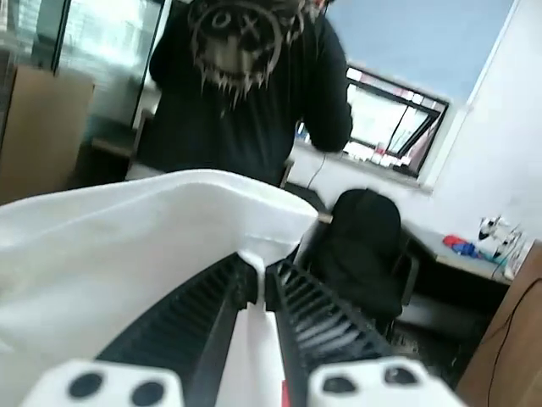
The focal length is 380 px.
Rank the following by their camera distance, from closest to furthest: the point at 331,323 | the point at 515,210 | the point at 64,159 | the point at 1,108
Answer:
the point at 331,323
the point at 1,108
the point at 64,159
the point at 515,210

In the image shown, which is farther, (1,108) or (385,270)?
(385,270)

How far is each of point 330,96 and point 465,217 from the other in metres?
1.696

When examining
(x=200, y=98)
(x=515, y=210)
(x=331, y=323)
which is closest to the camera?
(x=331, y=323)

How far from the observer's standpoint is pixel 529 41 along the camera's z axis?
6.317 feet

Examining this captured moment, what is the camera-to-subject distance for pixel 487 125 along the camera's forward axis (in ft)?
6.734

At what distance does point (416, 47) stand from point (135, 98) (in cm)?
151.9

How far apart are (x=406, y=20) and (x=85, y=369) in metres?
2.191

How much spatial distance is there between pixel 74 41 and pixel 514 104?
84.34 inches

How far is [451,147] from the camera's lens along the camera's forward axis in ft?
6.893

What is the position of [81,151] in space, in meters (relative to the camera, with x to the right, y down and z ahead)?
(-0.940, -0.249, 1.820)

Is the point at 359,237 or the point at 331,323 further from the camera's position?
the point at 359,237

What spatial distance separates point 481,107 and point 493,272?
865 mm

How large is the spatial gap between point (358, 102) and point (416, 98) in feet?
0.987

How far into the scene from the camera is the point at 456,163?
212.1 cm

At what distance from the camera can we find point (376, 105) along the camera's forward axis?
82.84 inches

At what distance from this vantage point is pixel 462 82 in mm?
1982

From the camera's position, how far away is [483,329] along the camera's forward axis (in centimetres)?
206.8

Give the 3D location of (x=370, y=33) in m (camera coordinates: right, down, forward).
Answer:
(0.464, -0.872, 1.964)

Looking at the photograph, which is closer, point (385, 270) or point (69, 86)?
point (69, 86)

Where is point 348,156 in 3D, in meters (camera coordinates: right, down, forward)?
(0.393, -0.272, 2.190)

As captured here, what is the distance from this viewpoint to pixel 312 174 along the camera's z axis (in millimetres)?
2237

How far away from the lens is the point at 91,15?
64.47 inches
